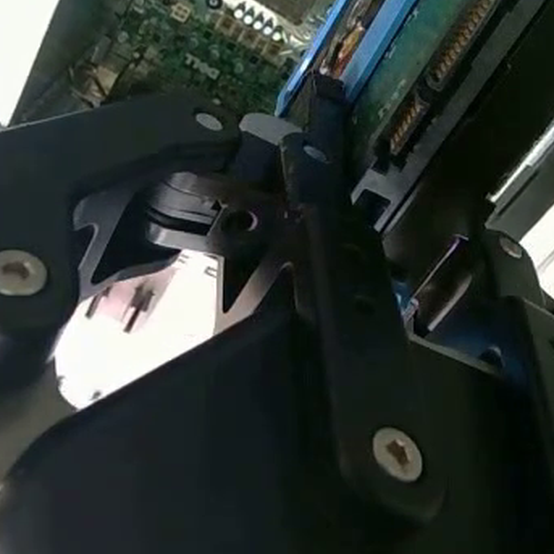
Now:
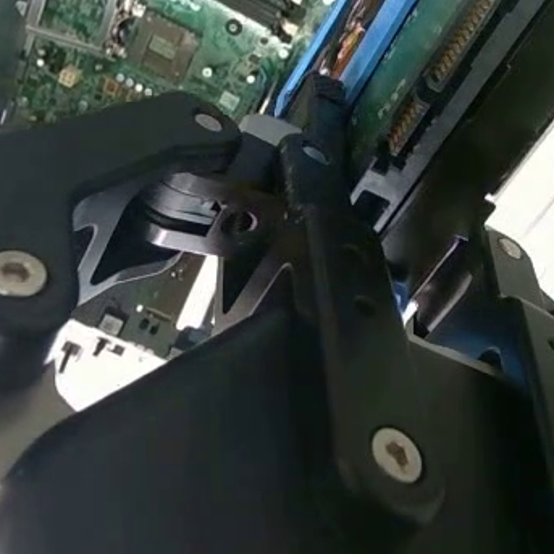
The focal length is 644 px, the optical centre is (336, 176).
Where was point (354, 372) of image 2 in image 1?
on the gripper
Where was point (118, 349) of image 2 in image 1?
hidden
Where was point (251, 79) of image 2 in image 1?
hidden
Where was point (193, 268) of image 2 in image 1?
hidden
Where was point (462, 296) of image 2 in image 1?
on the gripper
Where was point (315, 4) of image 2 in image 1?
out of view
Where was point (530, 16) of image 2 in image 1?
moved
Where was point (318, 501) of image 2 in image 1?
on the gripper
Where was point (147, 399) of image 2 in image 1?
on the gripper
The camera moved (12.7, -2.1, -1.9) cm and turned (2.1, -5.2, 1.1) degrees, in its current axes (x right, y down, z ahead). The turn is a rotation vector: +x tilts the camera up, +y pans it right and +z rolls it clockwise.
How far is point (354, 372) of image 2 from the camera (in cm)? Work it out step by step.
Same point in image 1: it moves with the camera, so can't triangulate
Depth by eye ≈ 7.0 cm
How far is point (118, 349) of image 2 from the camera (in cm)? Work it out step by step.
Same point in image 1: hidden, so can't triangulate
Depth by eye ≈ 38.1 cm
